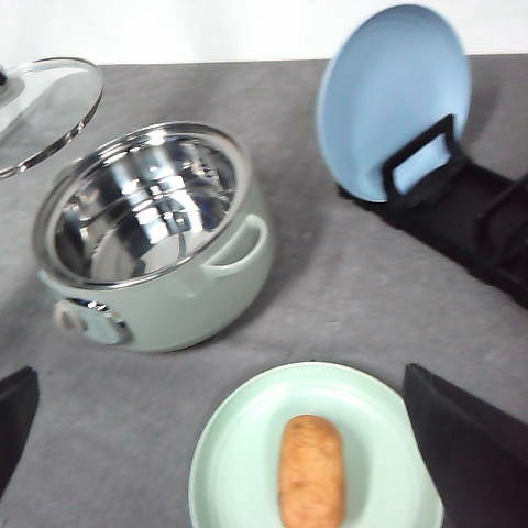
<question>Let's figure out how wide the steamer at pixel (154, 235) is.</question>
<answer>about 22.7 centimetres</answer>
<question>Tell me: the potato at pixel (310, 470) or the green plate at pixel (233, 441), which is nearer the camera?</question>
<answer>the potato</answer>
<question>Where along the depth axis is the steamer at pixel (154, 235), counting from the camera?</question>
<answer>about 61.2 centimetres</answer>
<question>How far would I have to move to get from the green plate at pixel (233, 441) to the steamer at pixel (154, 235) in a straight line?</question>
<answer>about 27.0 centimetres</answer>
